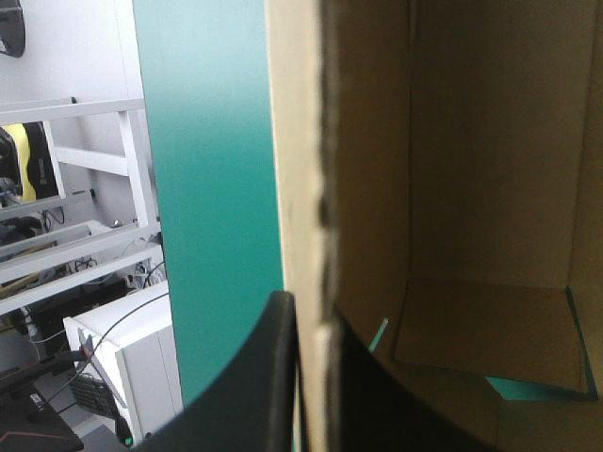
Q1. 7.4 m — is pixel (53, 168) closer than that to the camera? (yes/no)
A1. yes

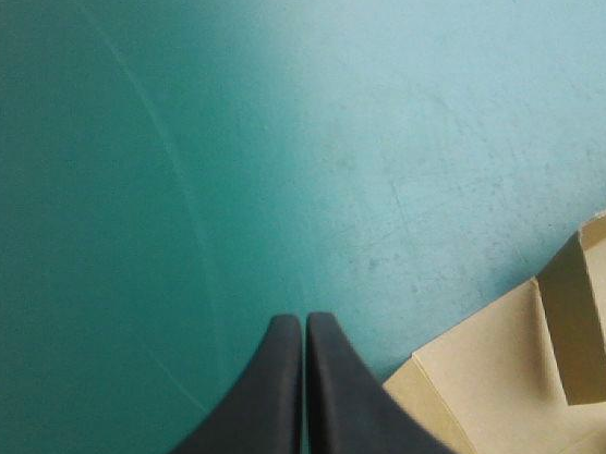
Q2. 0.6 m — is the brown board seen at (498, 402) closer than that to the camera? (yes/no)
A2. yes

